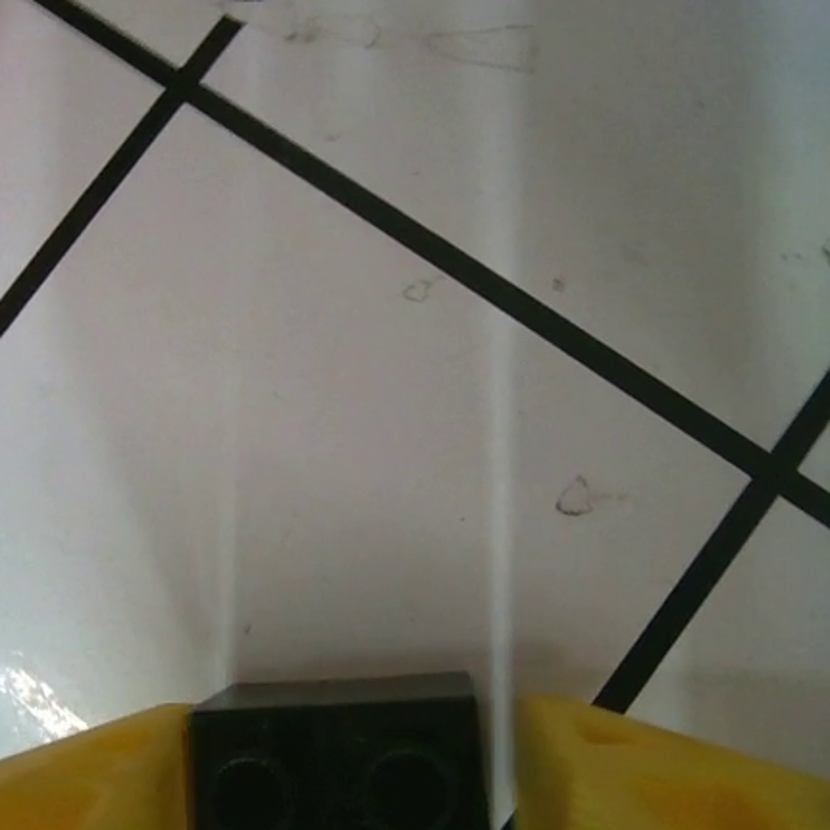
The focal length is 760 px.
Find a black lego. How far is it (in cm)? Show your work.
Position in the image: (334, 800)
Opposite edges: (191, 806), (486, 793)
Apparent size = sqrt((486 - 191)^2 + (806 - 793)^2) = 295 px
Actual size: about 3.1 cm
Distance = focal length * actual size / apparent size = 760 * 3.1 / 295 = 8.0 cm
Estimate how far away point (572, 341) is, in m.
0.101
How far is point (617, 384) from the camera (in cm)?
10.0
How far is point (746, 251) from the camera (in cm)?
10.0
